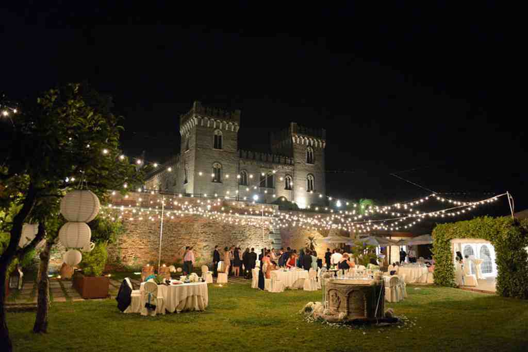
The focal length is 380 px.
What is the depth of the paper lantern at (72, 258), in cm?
552.7
